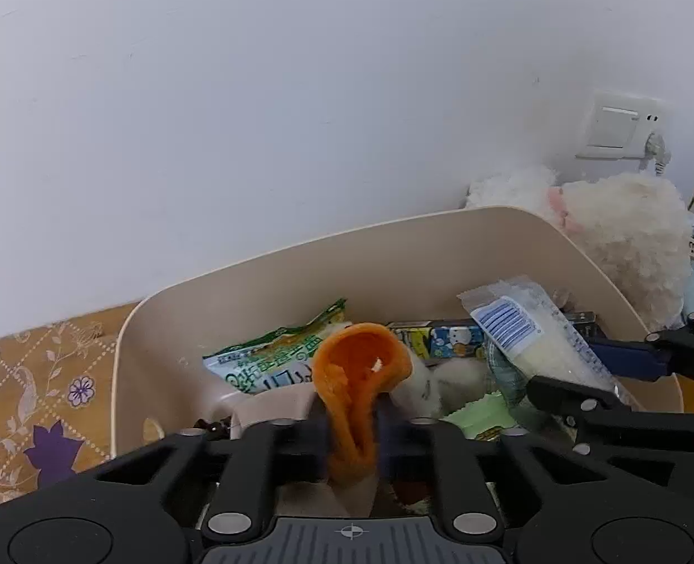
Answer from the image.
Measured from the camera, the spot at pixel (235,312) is 0.28m away.
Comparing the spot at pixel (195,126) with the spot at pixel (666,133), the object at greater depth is the spot at pixel (666,133).
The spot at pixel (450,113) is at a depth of 0.35m.
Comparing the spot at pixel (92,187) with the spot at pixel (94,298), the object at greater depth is the spot at pixel (94,298).
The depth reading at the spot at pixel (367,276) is 0.31m.
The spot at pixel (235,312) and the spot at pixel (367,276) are 0.10m apart.
